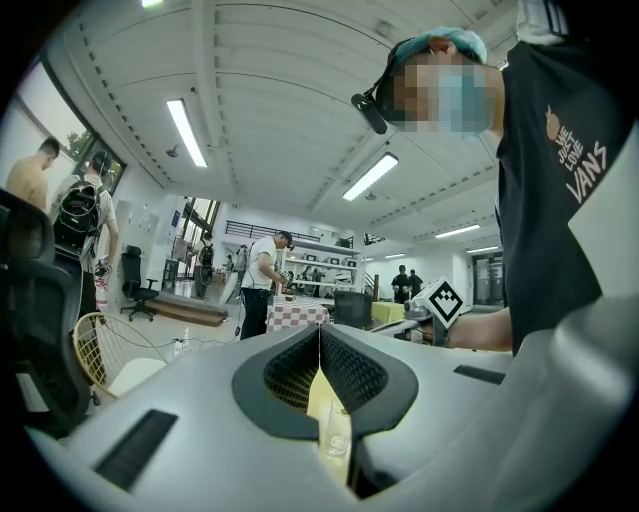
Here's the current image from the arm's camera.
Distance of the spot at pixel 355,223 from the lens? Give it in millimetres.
4439 mm

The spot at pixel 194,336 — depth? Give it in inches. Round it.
66 in

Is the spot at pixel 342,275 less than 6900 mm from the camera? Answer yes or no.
yes

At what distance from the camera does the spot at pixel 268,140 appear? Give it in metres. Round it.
1.89 m

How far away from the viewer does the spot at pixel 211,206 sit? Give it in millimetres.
6092 mm

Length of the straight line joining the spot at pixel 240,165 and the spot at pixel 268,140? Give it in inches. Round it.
36 in

